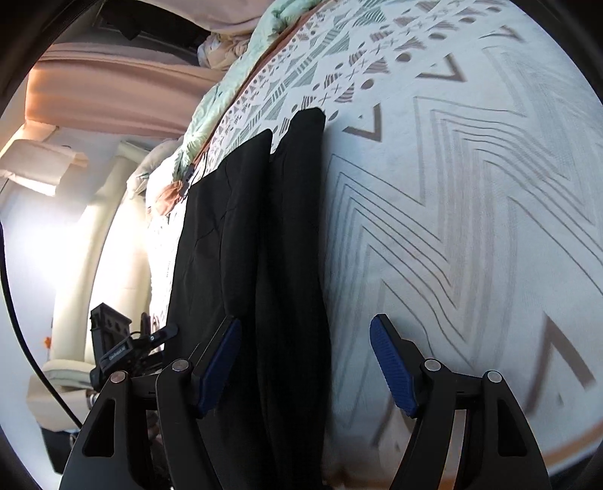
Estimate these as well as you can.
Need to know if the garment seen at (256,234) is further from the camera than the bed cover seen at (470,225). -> yes
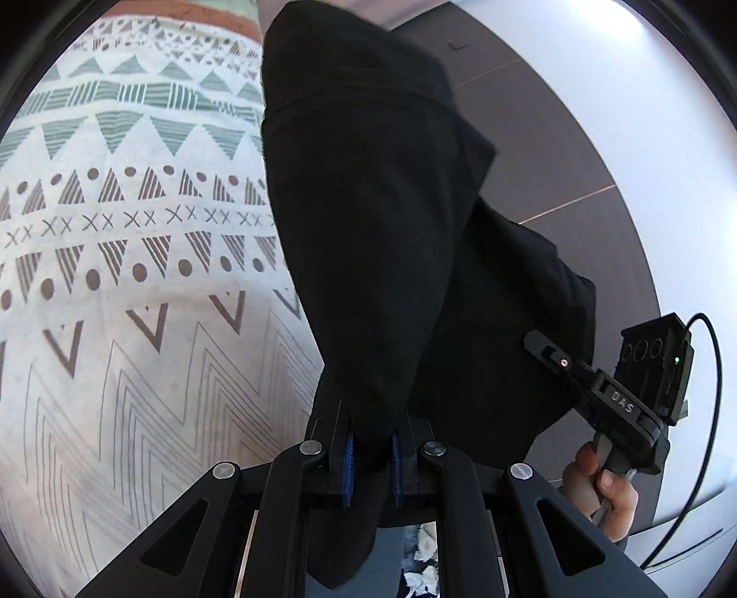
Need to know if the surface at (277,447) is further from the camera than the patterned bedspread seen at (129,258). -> yes
